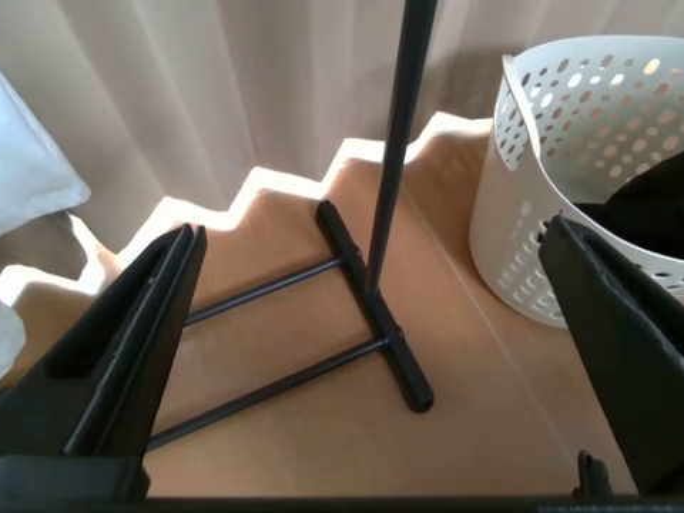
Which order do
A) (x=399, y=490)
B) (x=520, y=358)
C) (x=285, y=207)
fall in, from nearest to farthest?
1. (x=399, y=490)
2. (x=520, y=358)
3. (x=285, y=207)

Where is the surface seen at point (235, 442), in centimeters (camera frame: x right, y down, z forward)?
(-16.0, 28.0, 70.3)

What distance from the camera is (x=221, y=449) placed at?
0.698 m

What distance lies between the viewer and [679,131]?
0.758 metres

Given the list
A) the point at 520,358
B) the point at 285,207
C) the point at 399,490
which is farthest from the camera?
the point at 285,207

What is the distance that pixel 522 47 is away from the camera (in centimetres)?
85.8

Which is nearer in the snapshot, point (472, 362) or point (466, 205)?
point (472, 362)

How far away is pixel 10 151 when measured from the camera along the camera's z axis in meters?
0.446

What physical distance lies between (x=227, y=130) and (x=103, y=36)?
0.780 ft

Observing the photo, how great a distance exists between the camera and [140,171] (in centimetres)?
76.0

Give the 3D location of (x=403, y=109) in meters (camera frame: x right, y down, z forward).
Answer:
(0.052, -0.125, 0.396)

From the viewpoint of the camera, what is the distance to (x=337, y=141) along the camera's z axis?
90.8 centimetres

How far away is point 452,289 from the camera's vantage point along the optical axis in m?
0.830

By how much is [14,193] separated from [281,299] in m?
0.434

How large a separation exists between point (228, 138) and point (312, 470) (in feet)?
1.747

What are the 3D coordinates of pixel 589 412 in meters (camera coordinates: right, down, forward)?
(0.385, 0.243, 0.726)

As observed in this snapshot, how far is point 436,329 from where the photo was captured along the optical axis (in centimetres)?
79.2

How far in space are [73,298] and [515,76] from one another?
77.7 cm

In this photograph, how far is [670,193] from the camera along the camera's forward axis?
0.654 m

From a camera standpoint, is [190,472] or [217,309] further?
[217,309]

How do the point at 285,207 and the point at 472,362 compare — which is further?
the point at 285,207

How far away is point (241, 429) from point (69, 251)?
1.325 ft

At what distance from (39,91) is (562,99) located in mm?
753
